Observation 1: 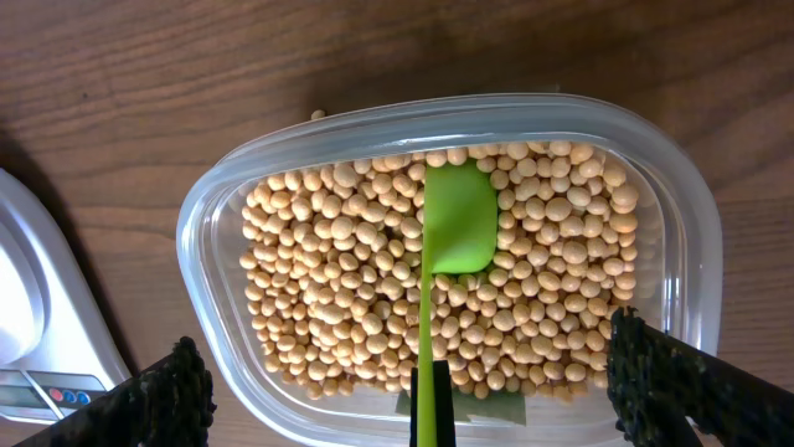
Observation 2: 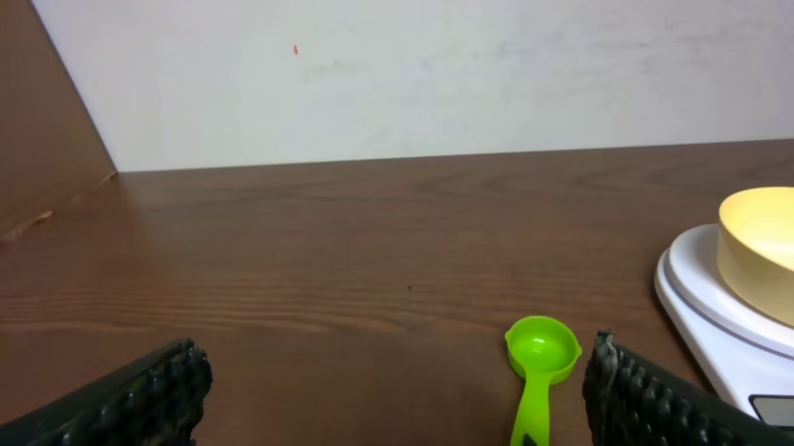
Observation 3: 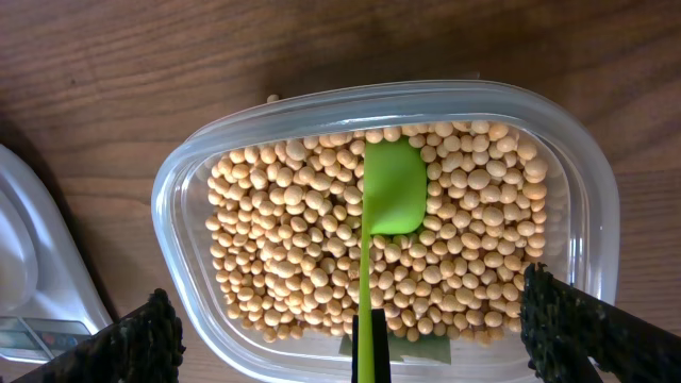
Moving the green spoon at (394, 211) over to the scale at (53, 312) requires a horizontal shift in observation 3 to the left.
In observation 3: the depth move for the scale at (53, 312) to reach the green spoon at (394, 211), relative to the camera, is closer
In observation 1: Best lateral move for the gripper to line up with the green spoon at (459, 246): right.
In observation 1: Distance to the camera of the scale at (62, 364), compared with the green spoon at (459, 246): farther.
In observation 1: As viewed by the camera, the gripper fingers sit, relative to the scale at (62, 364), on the right.
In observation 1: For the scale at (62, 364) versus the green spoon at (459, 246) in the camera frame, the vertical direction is down.
